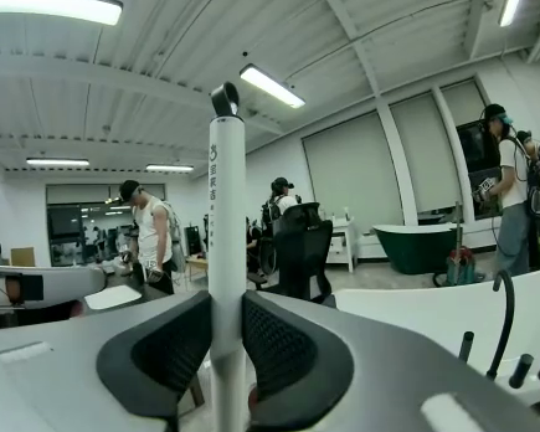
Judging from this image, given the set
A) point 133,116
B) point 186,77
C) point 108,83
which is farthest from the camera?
point 133,116

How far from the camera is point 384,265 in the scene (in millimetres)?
2780

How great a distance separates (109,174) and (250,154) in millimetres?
3637

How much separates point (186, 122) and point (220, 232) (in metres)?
3.233

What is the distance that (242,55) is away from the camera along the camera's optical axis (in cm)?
156.7

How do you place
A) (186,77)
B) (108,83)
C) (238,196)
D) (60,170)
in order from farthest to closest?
(60,170)
(186,77)
(108,83)
(238,196)

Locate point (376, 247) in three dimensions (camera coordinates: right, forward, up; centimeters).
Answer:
(174.6, 298.1, -52.9)

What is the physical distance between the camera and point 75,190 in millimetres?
3028

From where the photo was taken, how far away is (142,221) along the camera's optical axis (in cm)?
138.3

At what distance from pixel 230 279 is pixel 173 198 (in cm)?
522.3

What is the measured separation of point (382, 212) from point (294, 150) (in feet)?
6.522

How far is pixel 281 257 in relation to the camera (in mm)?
1212

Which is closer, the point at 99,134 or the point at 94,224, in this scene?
the point at 99,134

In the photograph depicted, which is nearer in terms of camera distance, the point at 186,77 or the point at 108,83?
the point at 108,83

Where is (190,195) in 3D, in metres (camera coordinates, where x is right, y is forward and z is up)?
(-2.202, 4.881, 0.554)

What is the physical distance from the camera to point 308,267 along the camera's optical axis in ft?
4.168

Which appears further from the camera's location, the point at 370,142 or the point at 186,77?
the point at 370,142

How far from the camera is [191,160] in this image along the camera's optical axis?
160.81 inches

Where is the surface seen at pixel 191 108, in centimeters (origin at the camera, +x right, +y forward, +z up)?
(-109.4, 229.5, 157.2)

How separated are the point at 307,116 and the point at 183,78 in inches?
90.16

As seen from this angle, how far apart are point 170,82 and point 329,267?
356.4cm

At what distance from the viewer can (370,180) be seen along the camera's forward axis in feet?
10.050

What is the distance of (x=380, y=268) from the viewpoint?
267.9 cm
